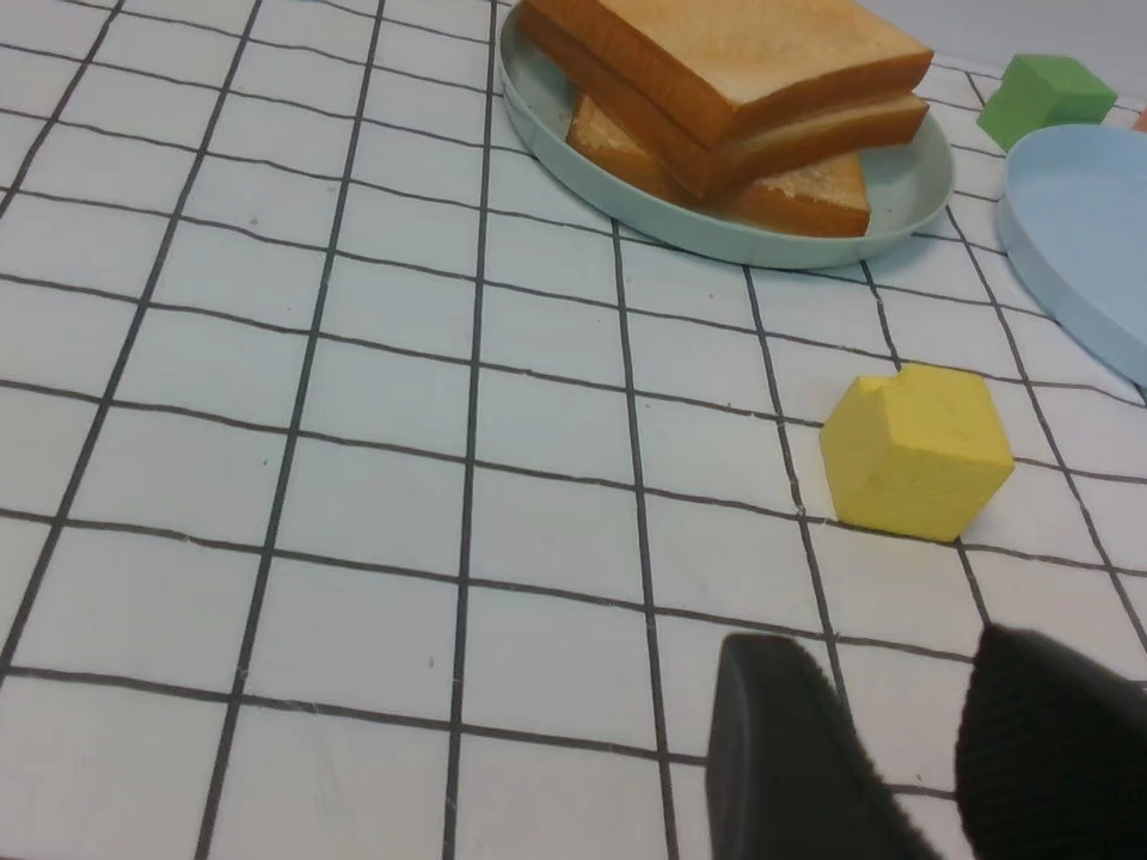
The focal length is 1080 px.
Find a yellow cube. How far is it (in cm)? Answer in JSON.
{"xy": [917, 452], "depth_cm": 28.1}
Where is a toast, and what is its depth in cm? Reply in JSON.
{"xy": [738, 72], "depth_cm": 35.9}
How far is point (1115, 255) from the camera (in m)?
0.44
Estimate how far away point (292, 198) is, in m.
0.35
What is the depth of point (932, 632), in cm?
28.3
